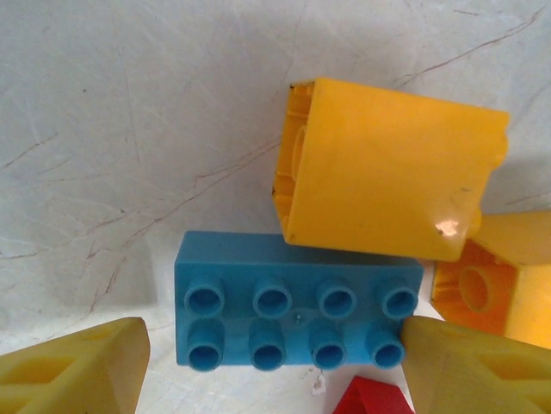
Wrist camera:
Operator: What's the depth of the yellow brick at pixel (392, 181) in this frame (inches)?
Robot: Close to 2.5 in.
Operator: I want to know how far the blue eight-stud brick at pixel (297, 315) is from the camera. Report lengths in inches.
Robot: Roughly 3.4 in from the viewpoint.
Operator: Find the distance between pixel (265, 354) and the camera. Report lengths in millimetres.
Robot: 86 mm.
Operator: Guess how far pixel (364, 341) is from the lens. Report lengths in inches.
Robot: Depth: 3.6 in.
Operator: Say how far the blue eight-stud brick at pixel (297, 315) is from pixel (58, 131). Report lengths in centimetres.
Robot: About 7.7 cm, straight-line.
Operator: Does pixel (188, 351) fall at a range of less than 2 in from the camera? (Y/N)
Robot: N
